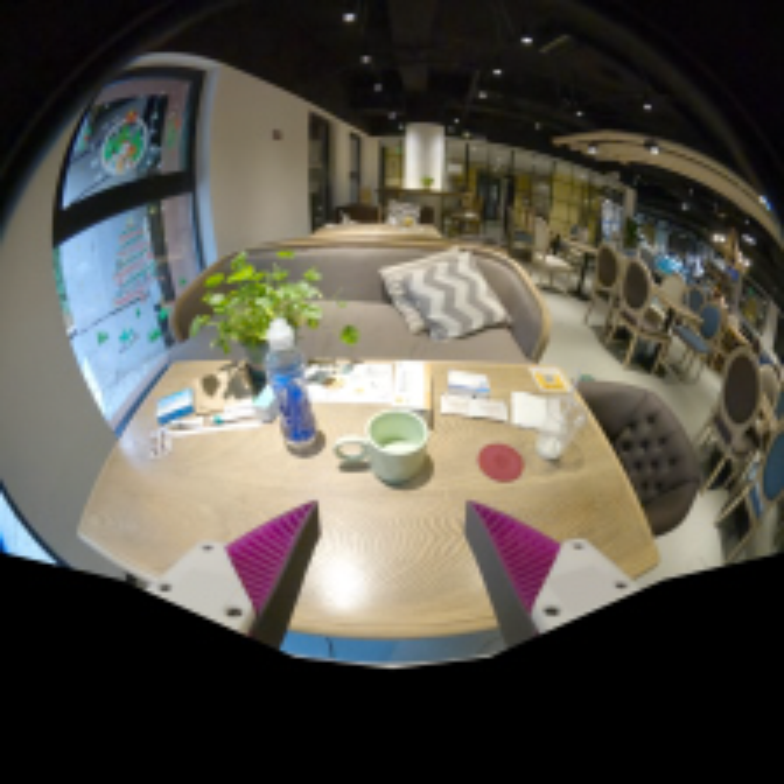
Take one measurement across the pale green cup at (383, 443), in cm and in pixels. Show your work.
Physical span ≈ 11.5 cm
Opposite edges: (367, 421), (408, 478)
Span in the image = √((408 - 367)² + (478 - 421)²) = 70 px
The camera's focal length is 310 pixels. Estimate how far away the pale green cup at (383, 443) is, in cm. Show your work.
Depth = focal length · physical span / span in the image = 310 · 11.5 / 70 = 50.9 cm
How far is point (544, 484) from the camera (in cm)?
48.8
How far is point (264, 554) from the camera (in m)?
0.093
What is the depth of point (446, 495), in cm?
47.7
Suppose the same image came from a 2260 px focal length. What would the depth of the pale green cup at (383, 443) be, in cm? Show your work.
Depth = focal length · physical span / span in the image = 2260 · 11.5 / 70 = 371.3 cm
